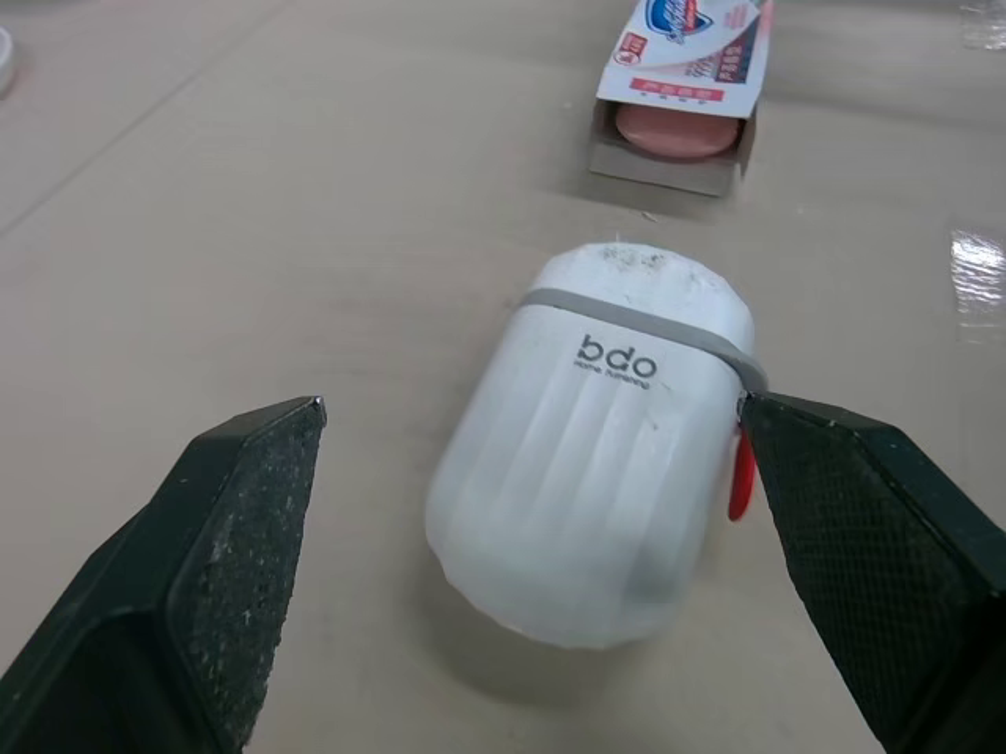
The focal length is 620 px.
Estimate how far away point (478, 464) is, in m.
0.130
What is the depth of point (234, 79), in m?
0.327
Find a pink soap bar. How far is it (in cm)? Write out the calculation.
Position in the image: (676, 134)
Endpoints: (616, 126), (733, 142)
Apparent size = sqrt((733 - 616)^2 + (142 - 126)^2) = 118 px
Real size ≈ 4.5 cm
Depth = focal length * real size / apparent size = 620 * 4.5 / 118 = 23.6 cm
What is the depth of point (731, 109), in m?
0.213
